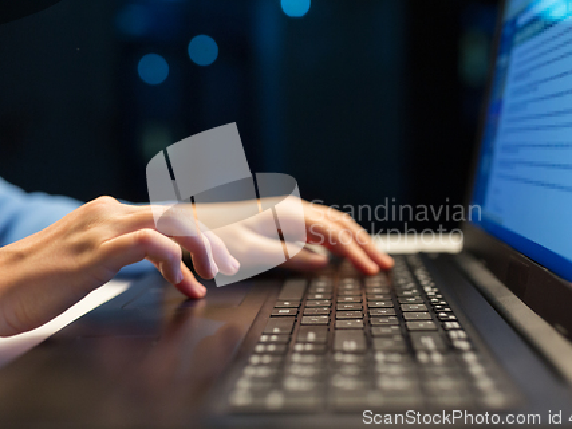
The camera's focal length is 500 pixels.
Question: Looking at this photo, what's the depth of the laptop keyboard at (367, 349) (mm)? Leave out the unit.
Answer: 226

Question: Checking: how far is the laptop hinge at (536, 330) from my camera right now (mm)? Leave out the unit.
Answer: 248

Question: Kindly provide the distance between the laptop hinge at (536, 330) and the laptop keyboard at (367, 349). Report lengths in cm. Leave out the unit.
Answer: 9.0

